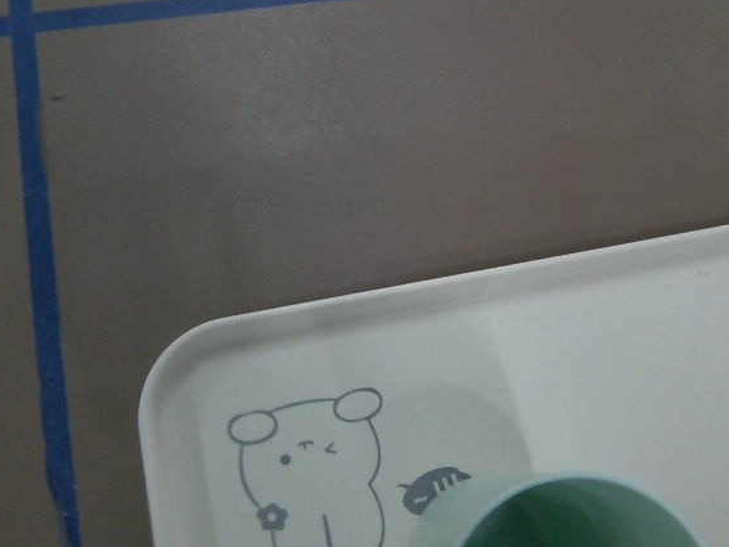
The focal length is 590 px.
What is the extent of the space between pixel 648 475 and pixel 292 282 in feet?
0.540

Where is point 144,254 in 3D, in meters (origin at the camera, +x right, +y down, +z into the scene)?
(-0.090, -0.008, 0.242)

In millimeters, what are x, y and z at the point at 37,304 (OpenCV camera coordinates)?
(-129, 12, 232)

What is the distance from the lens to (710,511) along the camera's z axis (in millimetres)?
243

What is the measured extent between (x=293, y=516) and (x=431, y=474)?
5.5 centimetres

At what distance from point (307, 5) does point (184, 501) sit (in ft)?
0.725

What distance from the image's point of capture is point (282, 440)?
8.98 inches

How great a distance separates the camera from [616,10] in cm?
29.6

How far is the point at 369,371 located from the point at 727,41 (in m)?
0.248

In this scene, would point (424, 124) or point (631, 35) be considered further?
point (631, 35)

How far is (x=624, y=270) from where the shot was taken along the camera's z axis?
0.261m

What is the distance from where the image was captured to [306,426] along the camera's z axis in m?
0.231

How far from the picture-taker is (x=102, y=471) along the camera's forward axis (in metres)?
0.222

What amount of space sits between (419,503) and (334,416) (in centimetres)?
4.6

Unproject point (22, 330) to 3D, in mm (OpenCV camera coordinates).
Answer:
(-133, 22, 229)

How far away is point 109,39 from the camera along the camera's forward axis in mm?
261

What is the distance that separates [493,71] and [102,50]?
0.178 meters

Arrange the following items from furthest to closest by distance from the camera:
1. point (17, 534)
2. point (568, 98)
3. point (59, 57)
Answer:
point (568, 98) > point (59, 57) > point (17, 534)

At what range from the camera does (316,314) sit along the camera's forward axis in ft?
0.782

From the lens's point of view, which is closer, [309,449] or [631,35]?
[309,449]

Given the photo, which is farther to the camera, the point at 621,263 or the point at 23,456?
the point at 621,263

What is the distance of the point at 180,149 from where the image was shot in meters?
0.253

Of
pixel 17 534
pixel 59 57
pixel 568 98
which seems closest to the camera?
pixel 17 534
